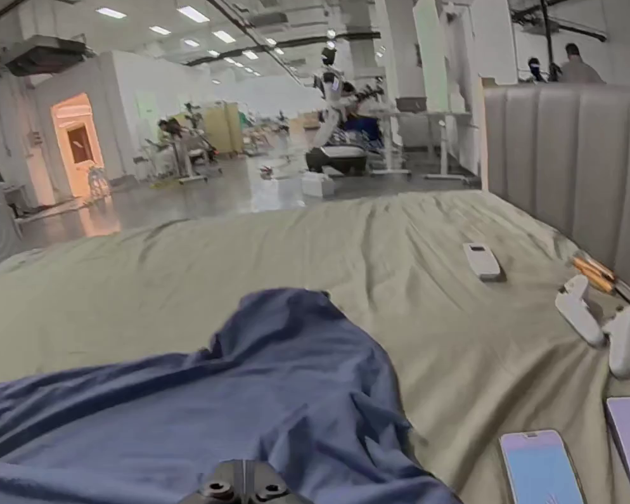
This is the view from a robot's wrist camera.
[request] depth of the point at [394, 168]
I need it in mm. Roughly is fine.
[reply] 4284mm
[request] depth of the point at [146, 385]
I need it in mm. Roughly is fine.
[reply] 384mm
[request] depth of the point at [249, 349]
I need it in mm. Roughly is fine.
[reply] 447mm
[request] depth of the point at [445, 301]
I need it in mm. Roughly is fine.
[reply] 531mm
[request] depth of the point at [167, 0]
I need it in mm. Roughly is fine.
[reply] 5915mm
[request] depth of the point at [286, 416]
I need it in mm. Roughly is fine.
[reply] 330mm
